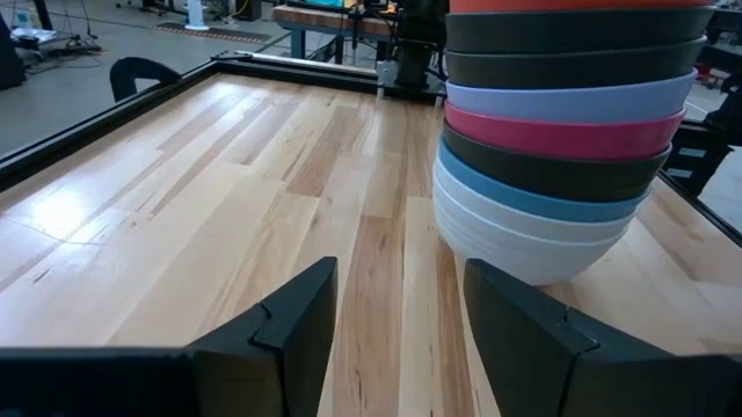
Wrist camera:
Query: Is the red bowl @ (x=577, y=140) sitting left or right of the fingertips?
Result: right
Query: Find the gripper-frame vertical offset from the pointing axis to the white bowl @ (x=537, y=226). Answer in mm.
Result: 28 mm down
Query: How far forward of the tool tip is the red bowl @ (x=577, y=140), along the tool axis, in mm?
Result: 106 mm
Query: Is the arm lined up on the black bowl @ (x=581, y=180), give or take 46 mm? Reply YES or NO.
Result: NO
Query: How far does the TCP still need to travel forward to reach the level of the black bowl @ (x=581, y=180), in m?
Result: 0.108 m
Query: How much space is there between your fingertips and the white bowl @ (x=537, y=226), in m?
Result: 0.142 m
